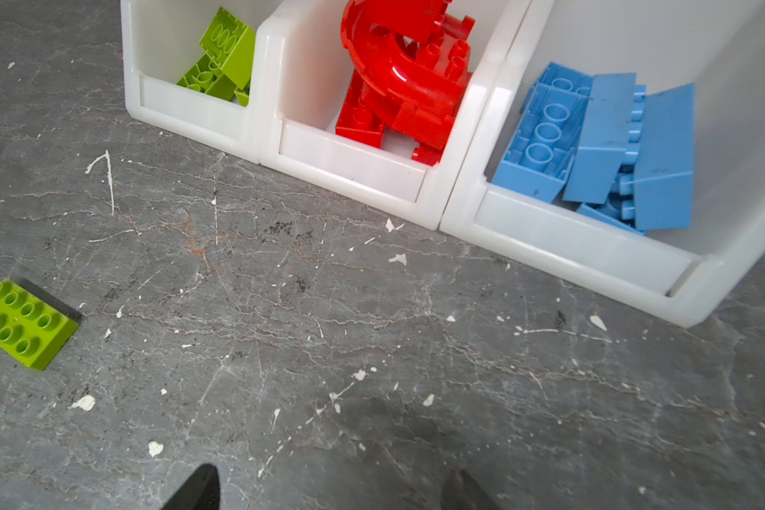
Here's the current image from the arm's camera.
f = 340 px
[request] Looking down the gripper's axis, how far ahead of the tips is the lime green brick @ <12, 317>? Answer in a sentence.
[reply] Depth-wise, along the approach, the lime green brick @ <12, 317> lies in front of the fingers by 0.116 m.
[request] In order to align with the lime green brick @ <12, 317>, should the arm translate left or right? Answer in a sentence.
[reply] Horizontally, the lime green brick @ <12, 317> is offset from the gripper to the left.
